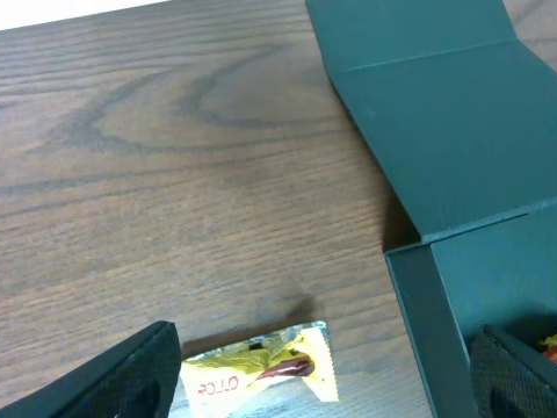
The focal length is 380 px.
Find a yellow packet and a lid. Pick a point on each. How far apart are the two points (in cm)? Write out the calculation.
Yellow packet: at (231, 372), depth ≈ 24.8 cm
Lid: at (494, 145), depth ≈ 28.3 cm
Gap in the image plane ≈ 24.5 cm
Depth gap = 28.3 − 24.8 = 3.5 cm
Distance = √(gap in the image plane² + depth gap²) = √(24.5² + 3.5²) = 24.7 cm
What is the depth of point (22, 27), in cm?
30.4
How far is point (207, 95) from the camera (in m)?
0.318
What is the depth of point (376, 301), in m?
0.308
